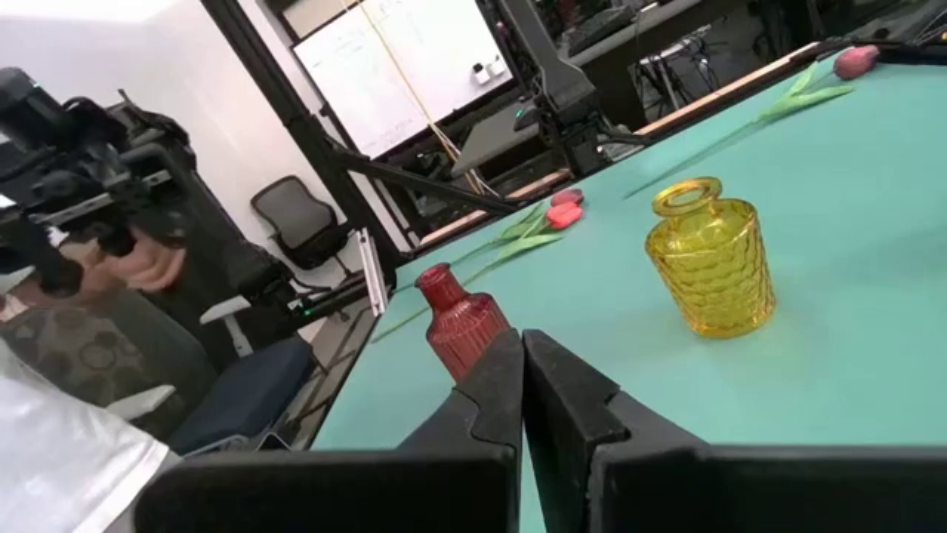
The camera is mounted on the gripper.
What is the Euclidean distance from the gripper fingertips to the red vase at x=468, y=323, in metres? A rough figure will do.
About 0.23 m.
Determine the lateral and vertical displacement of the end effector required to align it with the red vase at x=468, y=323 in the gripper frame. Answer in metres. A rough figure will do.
The alignment correction needed for the red vase at x=468, y=323 in the gripper frame is 0.02 m to the left and 0.10 m down.
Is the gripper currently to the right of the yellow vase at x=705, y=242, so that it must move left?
Nope.
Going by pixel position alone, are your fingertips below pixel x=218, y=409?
Nope.
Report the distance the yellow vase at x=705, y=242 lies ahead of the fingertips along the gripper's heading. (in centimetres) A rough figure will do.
Still 19 cm.
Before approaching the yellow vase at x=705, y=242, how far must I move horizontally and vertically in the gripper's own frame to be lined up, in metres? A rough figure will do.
It's 0.13 m to the right and 0.03 m down.
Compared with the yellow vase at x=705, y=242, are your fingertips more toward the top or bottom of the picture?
The fingertips are closer to the bottom edge than the yellow vase at x=705, y=242.
